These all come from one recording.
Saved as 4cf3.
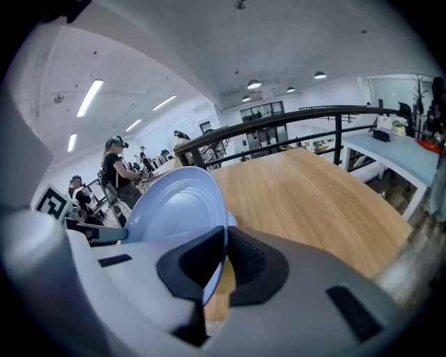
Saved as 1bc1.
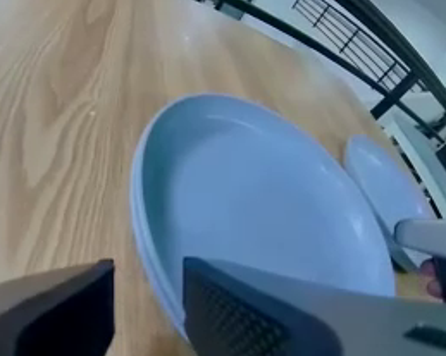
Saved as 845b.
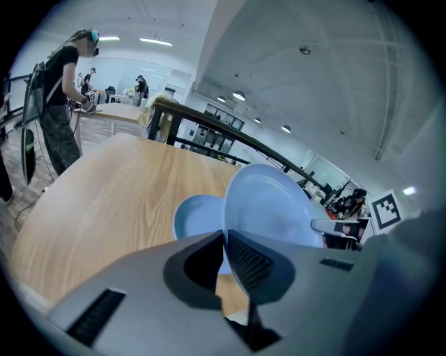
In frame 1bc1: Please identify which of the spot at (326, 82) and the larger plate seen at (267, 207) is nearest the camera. The larger plate seen at (267, 207) is the nearer one.
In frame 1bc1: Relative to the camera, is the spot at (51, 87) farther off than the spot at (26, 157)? yes
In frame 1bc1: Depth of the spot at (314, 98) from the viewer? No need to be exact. 2 feet.
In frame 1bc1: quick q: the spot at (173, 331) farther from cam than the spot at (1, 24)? no
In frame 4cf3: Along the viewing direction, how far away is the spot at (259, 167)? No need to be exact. Roughly 2 feet.
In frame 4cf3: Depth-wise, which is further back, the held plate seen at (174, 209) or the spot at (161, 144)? Farther: the spot at (161, 144)
